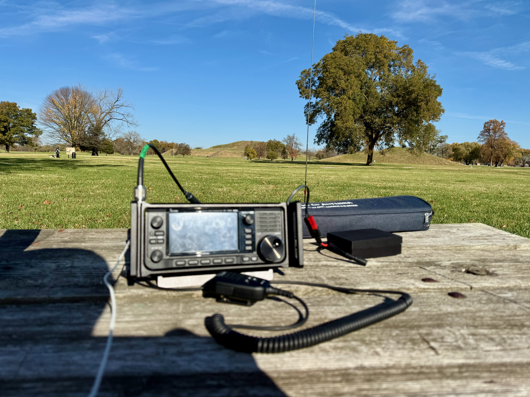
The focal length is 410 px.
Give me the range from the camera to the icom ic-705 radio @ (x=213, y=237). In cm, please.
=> 54.6 cm
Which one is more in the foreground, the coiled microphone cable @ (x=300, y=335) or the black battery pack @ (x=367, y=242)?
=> the coiled microphone cable
